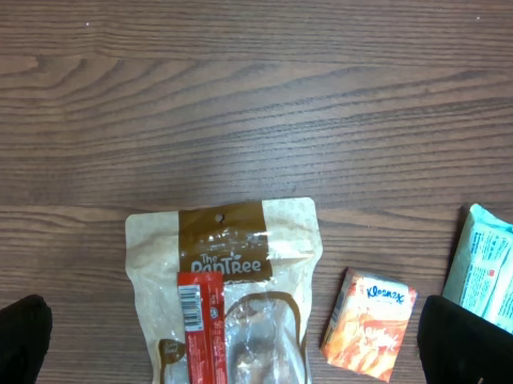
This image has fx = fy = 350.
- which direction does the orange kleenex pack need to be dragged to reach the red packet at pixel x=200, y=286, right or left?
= left
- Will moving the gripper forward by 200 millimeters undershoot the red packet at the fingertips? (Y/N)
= N
